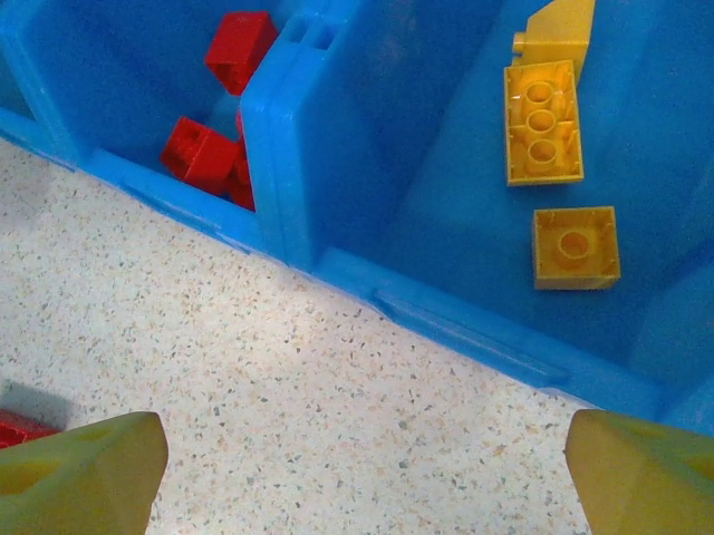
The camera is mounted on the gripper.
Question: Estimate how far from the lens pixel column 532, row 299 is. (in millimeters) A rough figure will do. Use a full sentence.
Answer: Pixel column 532, row 299 appears at a camera distance of 201 mm.

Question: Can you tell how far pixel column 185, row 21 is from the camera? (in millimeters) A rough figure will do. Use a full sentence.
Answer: The camera is separated from pixel column 185, row 21 by 251 mm.

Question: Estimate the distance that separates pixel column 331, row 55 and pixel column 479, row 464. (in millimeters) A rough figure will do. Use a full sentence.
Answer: The estimated distance from pixel column 479, row 464 to pixel column 331, row 55 is 173 mm.

